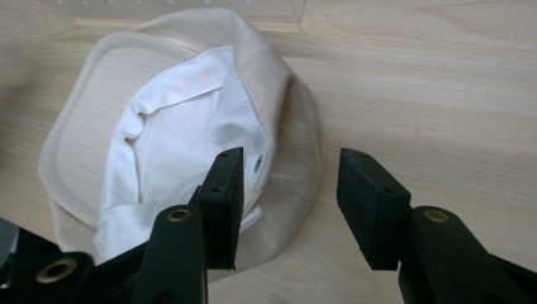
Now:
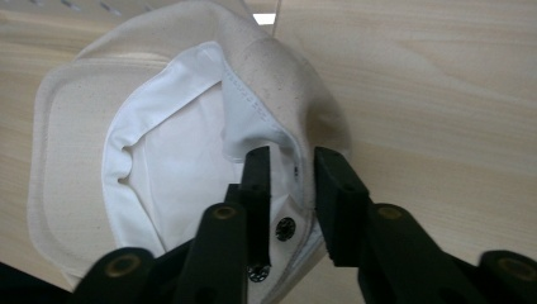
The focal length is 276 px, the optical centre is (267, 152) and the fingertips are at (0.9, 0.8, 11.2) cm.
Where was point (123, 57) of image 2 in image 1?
[165, 40]
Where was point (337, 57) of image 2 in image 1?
[361, 27]
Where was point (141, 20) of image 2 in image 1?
[185, 14]
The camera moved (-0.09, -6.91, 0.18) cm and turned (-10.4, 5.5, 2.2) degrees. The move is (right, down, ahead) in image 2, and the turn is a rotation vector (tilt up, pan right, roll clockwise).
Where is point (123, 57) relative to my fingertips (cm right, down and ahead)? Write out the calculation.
In image 1: (165, 40)
Lens distortion: small
Corrected for the turn = (165, 40) rotated by (10.4, -5.5, -2.2) degrees = (115, -25)
Parallax in y = -25 - 57 = -82 px
Pixels from centre = -25 - 152 = -177 px
Depth = (focal length * move down - pixels from centre * move ahead) / parallax = (276 * (-6.91) - (-177) * 0.18) / (-82) = (-1907.16 - (-31.86)) / (-82) = -1875.3 / (-82) = 22.9 cm
Right of the camera ≈ -12.1 cm
Down from the camera ≈ -8.0 cm
Offset = (right, down, depth) - fingertips = (-12.1, -8.0, 22.9) - (0.9, 0.8, 11.2) = (-13.0, -8.8, 11.7) cm
Is that point where the fingertips would close? no
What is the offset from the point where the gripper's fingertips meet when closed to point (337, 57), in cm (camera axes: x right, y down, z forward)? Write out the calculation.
In image 1: (361, 27)
Lens distortion: small
Corrected for the turn = (361, 27) rotated by (10.4, -5.5, -2.2) degrees = (334, -38)
Parallax in y = -38 - 57 = -95 px
Pixels from centre = -38 - 152 = -190 px
Depth = (focal length * move down - pixels from centre * move ahead) / parallax = (276 * (-6.91) - (-190) * 0.18) / (-95) = (-1907.16 - (-34.2)) / (-95) = -1872.96 / (-95) = 19.7 cm
Right of the camera = (x - centre x) * depth / focal length = (337 - 267) * 19.7 / 276 = 5.0 cm
Down from the camera = (y - centre y) * depth / focal length = (57 - 152) * 19.7 / 276 = -6.8 cm
Offset = (right, down, depth) - fingertips = (5.0, -6.8, 19.7) - (0.9, 0.8, 11.2) = (4.1, -7.6, 8.5) cm
Is that point where the fingertips would close? no
